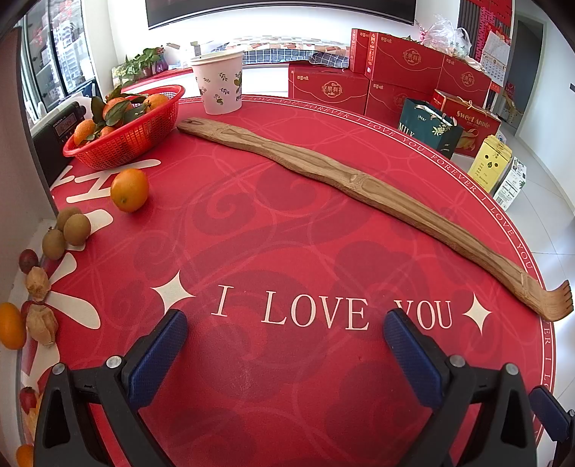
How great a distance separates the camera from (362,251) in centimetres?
13.7

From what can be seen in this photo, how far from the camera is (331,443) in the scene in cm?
7.1

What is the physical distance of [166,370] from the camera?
77 mm

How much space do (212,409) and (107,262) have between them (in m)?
0.12

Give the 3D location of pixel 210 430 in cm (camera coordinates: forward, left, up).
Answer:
(7.4, 3.5, -9.0)

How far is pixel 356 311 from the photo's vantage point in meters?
0.11

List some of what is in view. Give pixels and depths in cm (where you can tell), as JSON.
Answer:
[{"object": "red mesh basket", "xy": [131, 138]}, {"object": "long wooden back scratcher", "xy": [328, 176], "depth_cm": 16.8}, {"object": "black radio", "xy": [59, 135]}, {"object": "dark red fruit", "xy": [28, 260]}, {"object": "white flowered bucket", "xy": [218, 82], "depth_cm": 23.0}]

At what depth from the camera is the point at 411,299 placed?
11.6 cm

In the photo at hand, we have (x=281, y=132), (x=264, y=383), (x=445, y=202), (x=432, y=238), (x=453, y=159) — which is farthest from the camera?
(x=453, y=159)

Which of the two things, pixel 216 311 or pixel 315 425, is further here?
pixel 216 311

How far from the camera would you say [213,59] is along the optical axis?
204 millimetres

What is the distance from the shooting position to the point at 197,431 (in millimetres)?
73

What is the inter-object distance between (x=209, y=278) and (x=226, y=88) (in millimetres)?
238

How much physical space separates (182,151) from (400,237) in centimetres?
21.5

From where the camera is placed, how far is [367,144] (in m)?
0.22

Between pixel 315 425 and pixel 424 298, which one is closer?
pixel 315 425

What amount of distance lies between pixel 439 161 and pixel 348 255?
18.0 centimetres

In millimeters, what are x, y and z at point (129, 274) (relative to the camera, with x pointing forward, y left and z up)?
(125, 103, -25)
